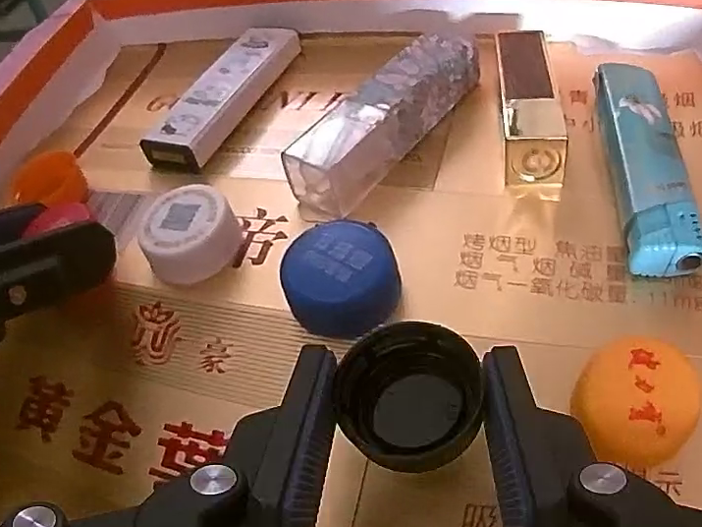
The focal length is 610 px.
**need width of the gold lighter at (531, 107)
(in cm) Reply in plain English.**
To grasp the gold lighter at (531, 107), the gripper must open about 1.8 centimeters.

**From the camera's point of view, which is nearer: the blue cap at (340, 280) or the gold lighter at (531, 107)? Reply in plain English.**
In the comparison between the blue cap at (340, 280) and the gold lighter at (531, 107), the closer to the camera is the blue cap.

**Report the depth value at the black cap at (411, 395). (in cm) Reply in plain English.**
The camera depth at the black cap at (411, 395) is 11.9 centimeters.

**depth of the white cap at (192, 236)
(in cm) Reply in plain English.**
From where the picture was taken, the white cap at (192, 236) is about 15.9 centimeters away.

